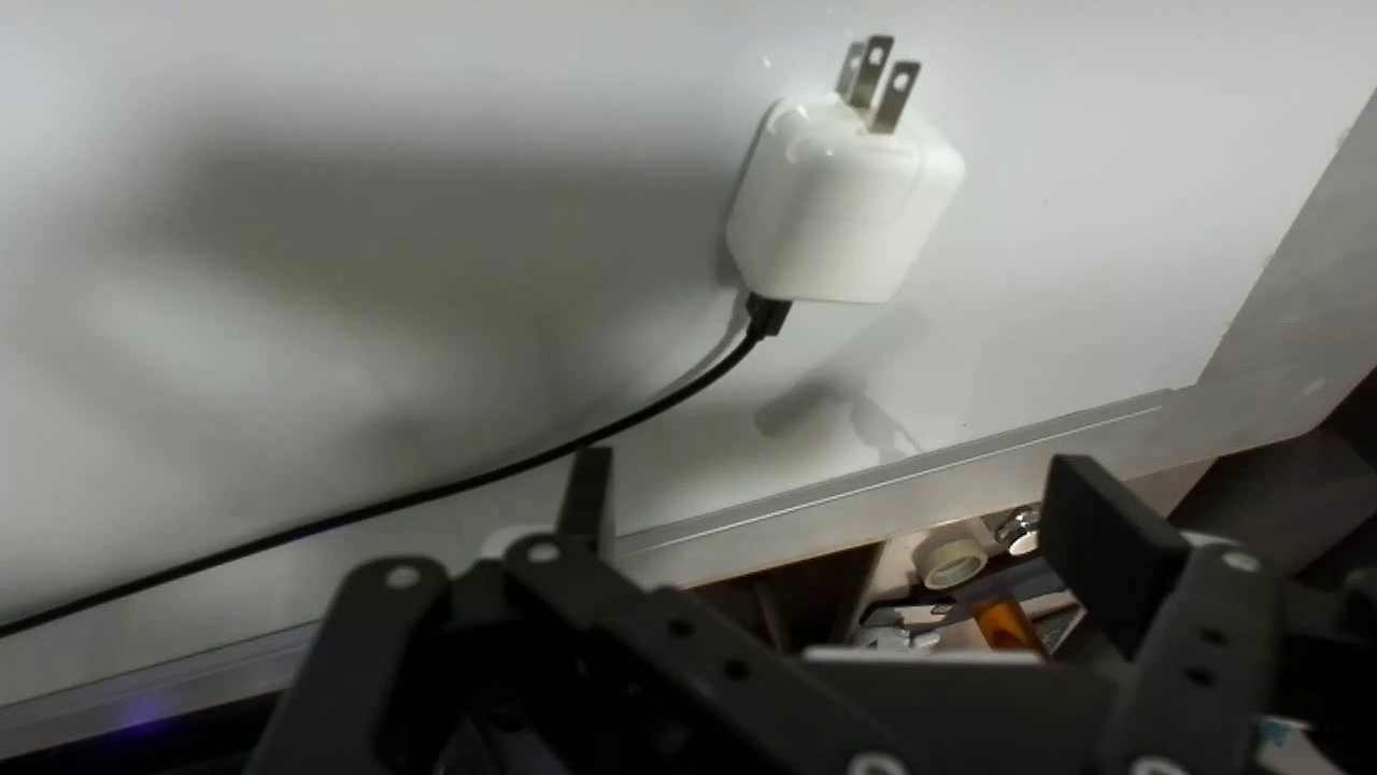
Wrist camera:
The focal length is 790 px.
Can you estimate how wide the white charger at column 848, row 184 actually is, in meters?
0.048 m
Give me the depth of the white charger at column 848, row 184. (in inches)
7.0 in
